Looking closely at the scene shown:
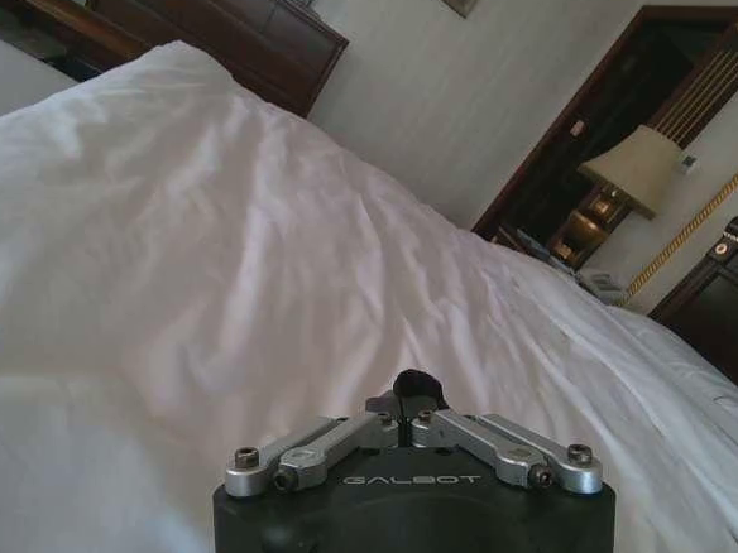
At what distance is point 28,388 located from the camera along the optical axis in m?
0.241

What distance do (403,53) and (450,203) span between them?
108.0 centimetres

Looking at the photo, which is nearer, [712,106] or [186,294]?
[186,294]

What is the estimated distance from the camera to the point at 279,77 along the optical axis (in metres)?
2.640

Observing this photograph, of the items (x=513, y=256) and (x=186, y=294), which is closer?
(x=186, y=294)

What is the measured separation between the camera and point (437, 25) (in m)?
3.095

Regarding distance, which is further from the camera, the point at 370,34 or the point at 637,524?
the point at 370,34

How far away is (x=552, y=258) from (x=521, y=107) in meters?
1.500

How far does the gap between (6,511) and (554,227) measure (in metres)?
3.622

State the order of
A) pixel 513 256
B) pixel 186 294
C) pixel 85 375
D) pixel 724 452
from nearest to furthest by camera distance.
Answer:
pixel 85 375, pixel 186 294, pixel 724 452, pixel 513 256

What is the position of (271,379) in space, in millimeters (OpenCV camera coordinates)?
(-78, 82, 394)

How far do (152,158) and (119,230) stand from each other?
19.3 centimetres

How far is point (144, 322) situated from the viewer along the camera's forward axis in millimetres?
351

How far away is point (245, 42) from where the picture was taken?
253.0 centimetres

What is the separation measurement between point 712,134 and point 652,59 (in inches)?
41.96

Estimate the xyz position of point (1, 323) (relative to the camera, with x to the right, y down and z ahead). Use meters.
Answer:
(-0.195, 0.025, 0.262)

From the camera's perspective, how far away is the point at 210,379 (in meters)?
0.351

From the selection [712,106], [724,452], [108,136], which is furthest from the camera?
[712,106]

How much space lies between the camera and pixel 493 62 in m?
3.252

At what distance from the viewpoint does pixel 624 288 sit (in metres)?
2.378

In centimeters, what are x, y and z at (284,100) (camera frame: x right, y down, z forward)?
(-45.0, -94.6, 270.0)

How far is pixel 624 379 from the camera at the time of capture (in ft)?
3.253

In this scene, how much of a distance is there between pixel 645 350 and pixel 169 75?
1221mm
